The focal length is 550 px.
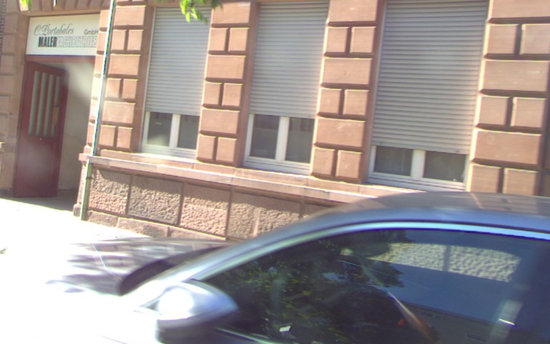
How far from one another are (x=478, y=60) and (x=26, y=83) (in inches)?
319

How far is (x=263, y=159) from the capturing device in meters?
8.14

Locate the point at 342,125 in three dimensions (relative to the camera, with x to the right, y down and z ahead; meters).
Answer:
(0.84, -0.57, 7.03)

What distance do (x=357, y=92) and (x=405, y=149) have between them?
35.0 inches

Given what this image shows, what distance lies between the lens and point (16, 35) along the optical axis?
9.99 meters

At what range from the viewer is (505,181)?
6234 millimetres

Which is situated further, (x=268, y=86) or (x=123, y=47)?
(x=123, y=47)

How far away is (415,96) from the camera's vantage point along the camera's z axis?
6856 millimetres

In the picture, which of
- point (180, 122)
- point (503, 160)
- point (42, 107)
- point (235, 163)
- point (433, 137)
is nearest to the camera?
point (503, 160)

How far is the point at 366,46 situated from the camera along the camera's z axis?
22.7ft

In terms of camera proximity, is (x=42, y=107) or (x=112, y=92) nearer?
(x=112, y=92)

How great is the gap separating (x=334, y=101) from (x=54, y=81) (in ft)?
22.0

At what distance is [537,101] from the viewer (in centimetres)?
613

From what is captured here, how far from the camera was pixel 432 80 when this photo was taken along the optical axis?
6.80 metres

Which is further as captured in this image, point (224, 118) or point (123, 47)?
point (123, 47)

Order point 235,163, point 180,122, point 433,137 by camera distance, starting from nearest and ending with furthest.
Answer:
point 433,137 < point 235,163 < point 180,122

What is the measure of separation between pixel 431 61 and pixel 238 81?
8.37 feet

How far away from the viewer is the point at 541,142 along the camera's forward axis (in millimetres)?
6120

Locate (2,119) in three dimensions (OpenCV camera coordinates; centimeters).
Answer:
(-527, -96, 1007)

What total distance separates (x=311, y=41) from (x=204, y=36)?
1.76 meters

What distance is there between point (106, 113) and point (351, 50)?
4.16 m

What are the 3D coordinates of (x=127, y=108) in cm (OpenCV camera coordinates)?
(-237, -97, 854)

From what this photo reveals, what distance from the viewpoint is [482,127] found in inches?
251
